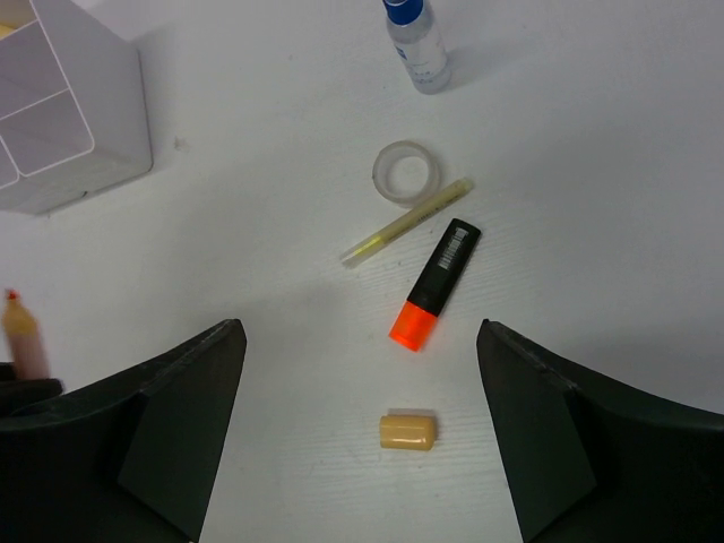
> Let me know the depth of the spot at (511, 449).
0.116m
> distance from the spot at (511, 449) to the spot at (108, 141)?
0.422m
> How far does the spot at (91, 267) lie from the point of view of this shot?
0.476m
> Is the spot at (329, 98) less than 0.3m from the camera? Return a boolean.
False
